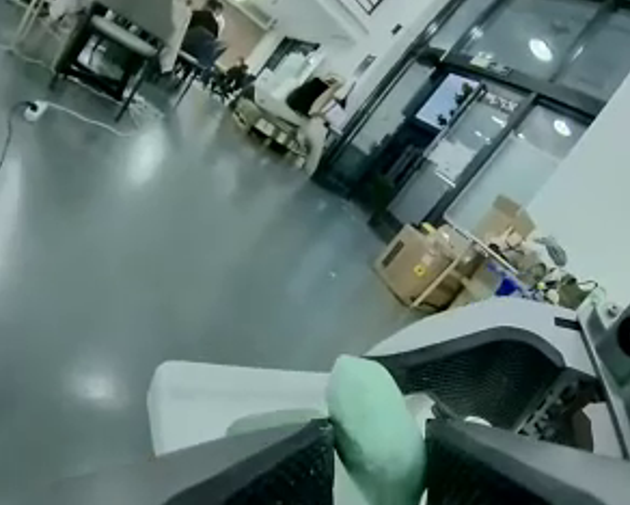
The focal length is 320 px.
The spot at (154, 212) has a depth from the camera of 1.37 m.
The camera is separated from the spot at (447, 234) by 2.58 m.
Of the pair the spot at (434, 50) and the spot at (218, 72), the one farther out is the spot at (218, 72).
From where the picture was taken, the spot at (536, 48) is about 3.12 m away.
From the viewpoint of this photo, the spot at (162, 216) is 1.39 m away.
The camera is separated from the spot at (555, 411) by 0.13 m.
